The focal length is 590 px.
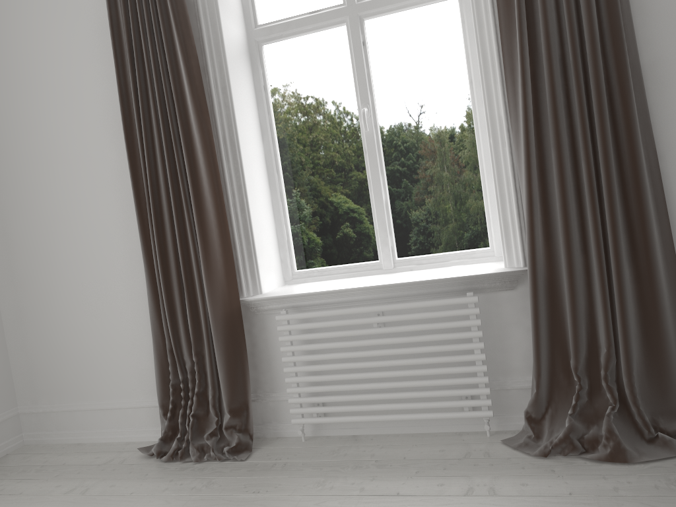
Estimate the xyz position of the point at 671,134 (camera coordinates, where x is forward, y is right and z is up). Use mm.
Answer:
(2197, 1252, 447)

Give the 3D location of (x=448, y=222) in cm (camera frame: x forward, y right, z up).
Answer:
(282, 53, 15)

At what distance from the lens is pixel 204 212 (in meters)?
2.63

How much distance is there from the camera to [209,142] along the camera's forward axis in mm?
2612

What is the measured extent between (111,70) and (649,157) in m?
2.42

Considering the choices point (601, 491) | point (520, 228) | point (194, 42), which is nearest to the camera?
point (601, 491)

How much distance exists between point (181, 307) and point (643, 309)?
1934 millimetres

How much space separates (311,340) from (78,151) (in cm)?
152

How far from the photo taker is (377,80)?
284 cm

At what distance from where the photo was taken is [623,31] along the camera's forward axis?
6.89 ft

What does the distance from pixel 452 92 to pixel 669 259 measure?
1.19 meters

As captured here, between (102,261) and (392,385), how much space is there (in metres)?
1.59

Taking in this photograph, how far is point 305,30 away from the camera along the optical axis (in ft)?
9.51

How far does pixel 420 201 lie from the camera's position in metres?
2.84

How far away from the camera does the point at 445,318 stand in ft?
8.22

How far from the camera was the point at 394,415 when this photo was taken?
2.50 m

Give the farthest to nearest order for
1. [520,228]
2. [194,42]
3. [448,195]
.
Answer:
[448,195] > [194,42] > [520,228]

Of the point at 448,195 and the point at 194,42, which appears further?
the point at 448,195

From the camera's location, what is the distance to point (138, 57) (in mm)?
2653

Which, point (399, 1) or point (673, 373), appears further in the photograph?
point (399, 1)

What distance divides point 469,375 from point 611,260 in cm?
76

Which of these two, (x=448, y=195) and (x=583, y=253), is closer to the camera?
(x=583, y=253)

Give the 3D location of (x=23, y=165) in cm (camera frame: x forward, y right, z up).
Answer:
(305, -164, 46)
